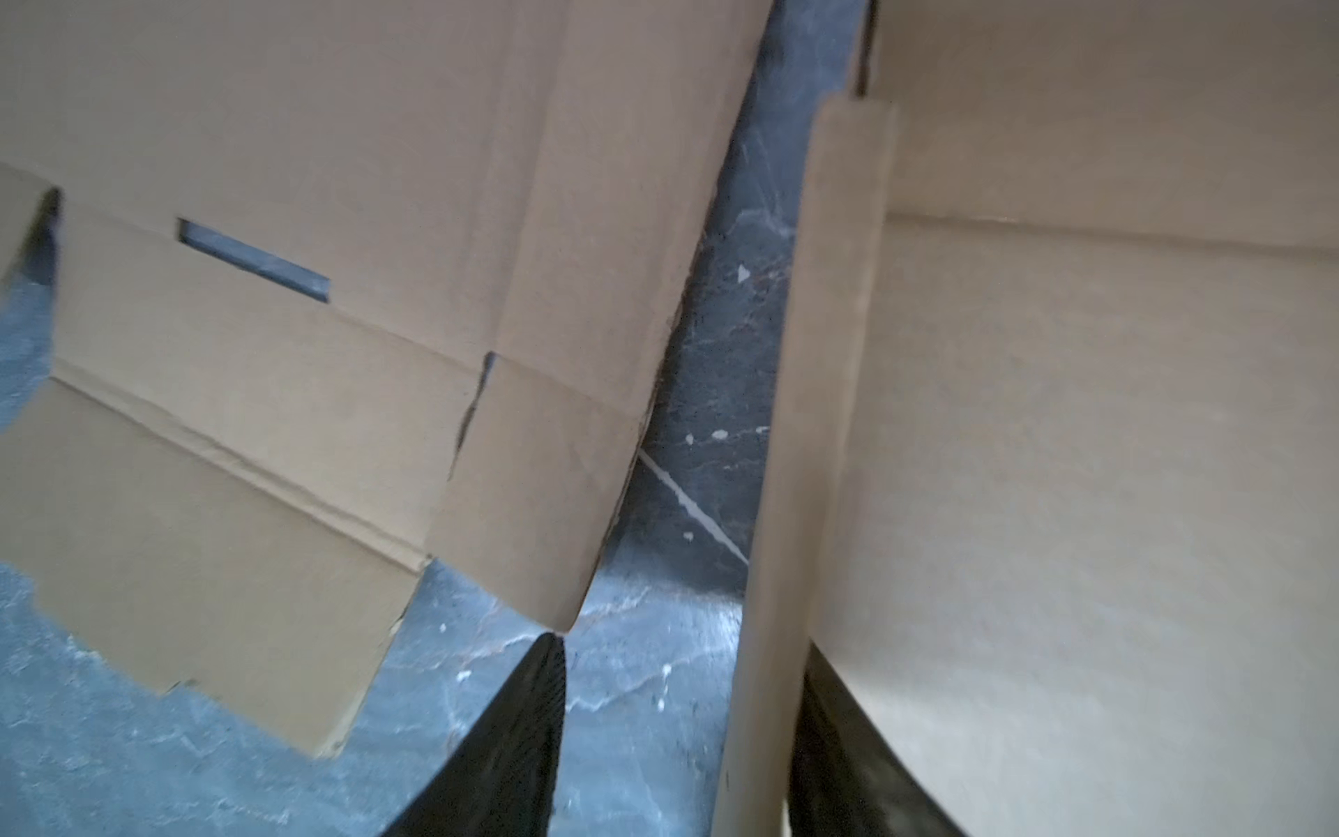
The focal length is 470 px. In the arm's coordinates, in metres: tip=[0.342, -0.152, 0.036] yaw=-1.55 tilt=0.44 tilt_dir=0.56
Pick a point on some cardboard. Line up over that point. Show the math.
Cardboard: at (471, 158)
Spot straight below the gripper: (684, 611)
Offset right in the image ≈ -0.051 m
Offset up in the image ≈ 0.102 m
Image right, in the arm's axes = (cos(yaw), sin(yaw)) = (cos(-1.55), sin(-1.55)) = (0.021, -1.000)
Image up, in the arm's axes = (-sin(yaw), cos(yaw)) = (1.000, 0.021)
Move = offset right · image right + offset up · image up = -0.051 · (0.021, -1.000) + 0.102 · (1.000, 0.021) = (0.101, 0.053) m
Goal = tip + move = (0.342, -0.152) + (0.101, 0.053) = (0.443, -0.099) m
Distance to move = √(0.101² + 0.053²) = 0.114 m
Lined up already (within 0.02 m)? 0.114 ≥ 0.02, so no
